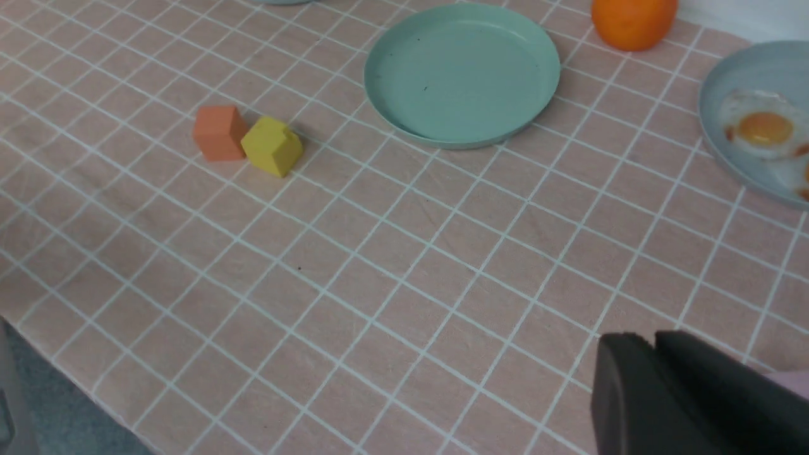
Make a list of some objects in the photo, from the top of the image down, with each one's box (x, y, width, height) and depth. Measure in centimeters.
green plate: [364, 3, 197, 146]; 57.5 cm
gray plate: [699, 41, 110, 169]; 54.1 cm
fried egg: [719, 89, 90, 71]; 49.6 cm
orange block: [193, 106, 56, 55]; 51.4 cm
yellow block: [241, 116, 62, 62]; 50.4 cm

